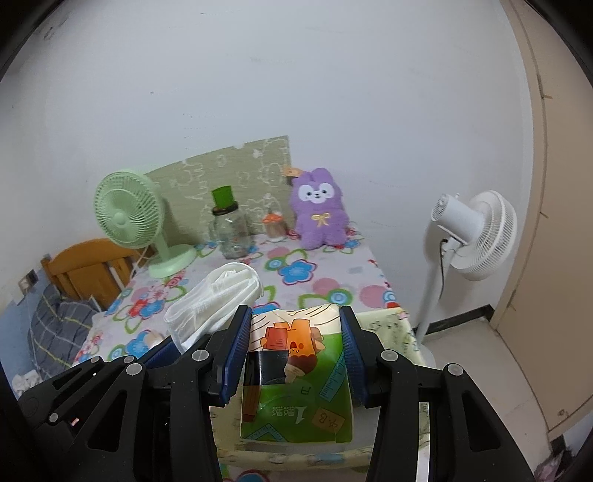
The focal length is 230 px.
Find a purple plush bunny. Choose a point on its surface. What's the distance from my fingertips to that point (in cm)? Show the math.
Where the fingertips would meet: at (296, 317), depth ≈ 12.9 cm
Purple plush bunny: at (315, 198), depth ≈ 55.6 cm
Forward = object depth - fingertip depth = 55.6 - 12.9 = 42.7 cm
Right of the fingertips ≈ 5.2 cm
Down from the fingertips ≈ -17.6 cm
Total distance = √(forward² + right² + down²) = √(42.7² + 5.2² + (-17.6)²) = 46.5 cm
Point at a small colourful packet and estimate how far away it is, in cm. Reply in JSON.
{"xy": [297, 399], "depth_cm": 8.7}
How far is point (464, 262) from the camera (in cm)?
53.2
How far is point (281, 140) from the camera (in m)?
0.576
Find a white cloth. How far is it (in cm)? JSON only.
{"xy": [206, 310], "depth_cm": 12.6}
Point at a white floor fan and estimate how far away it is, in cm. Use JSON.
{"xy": [480, 228], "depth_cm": 48.5}
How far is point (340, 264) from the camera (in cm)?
49.6
